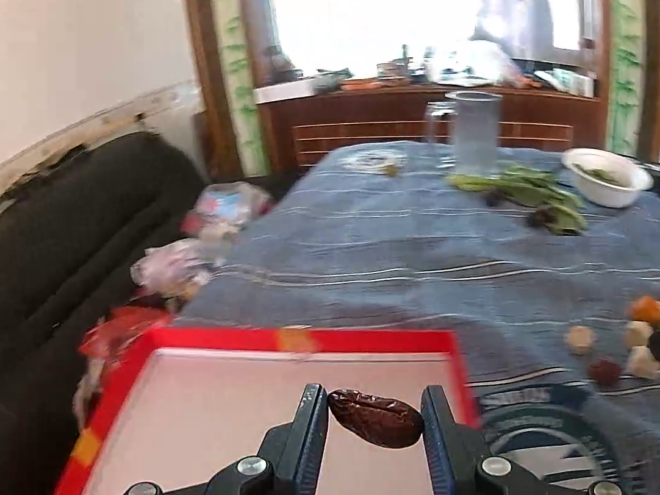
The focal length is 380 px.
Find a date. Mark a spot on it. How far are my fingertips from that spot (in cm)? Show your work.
Where the fingertips would meet: pixel (374, 396), depth ≈ 13.1 cm
Date: pixel (376, 425), depth ≈ 11.1 cm
Forward = object depth - fingertip depth = 11.1 - 13.1 = -2.0 cm
Right of the fingertips ≈ 0.1 cm
Down from the fingertips ≈ 0.4 cm
Straight-line distance = √(forward² + right² + down²) = √((-2.0)² + 0.1² + 0.4²) = 2.0 cm
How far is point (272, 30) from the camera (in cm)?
113.5
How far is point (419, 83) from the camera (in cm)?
109.0
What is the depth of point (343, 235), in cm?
45.3
